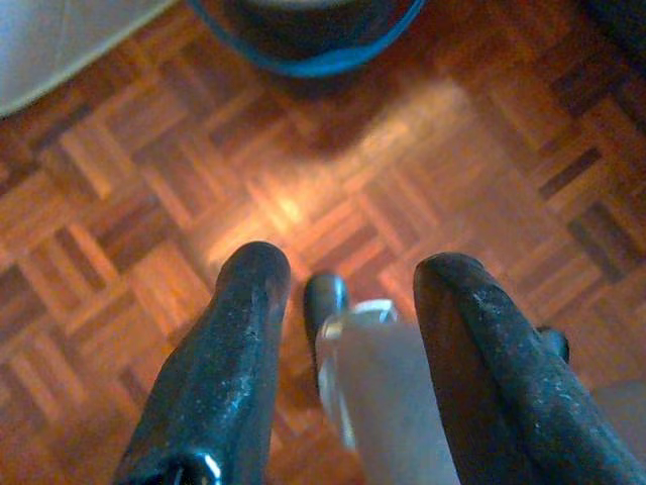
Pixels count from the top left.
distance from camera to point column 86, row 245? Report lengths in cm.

66.4 cm

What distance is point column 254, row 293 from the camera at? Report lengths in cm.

7.4 cm

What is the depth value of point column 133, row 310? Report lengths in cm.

65.3 cm

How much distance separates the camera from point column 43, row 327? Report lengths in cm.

65.4 cm

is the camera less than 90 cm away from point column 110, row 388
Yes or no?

yes

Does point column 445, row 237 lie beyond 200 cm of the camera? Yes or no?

no

